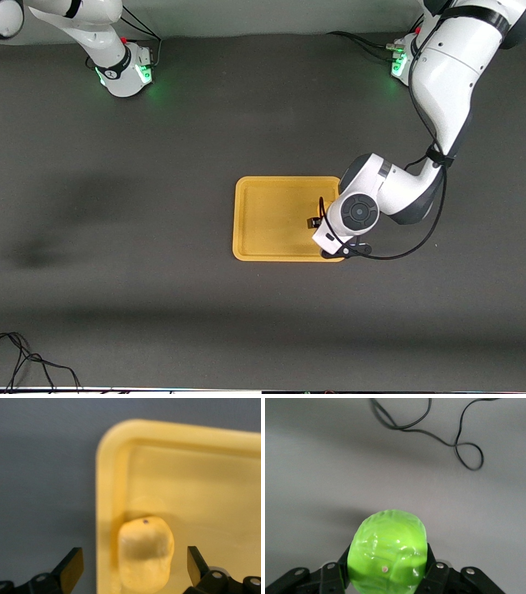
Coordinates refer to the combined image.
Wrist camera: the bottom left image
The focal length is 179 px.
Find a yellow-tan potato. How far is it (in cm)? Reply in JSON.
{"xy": [146, 556], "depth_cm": 18.2}
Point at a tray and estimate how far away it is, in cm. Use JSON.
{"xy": [219, 493], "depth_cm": 19.6}
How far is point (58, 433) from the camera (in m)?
0.181
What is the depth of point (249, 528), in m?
0.211
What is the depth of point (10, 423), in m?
0.179
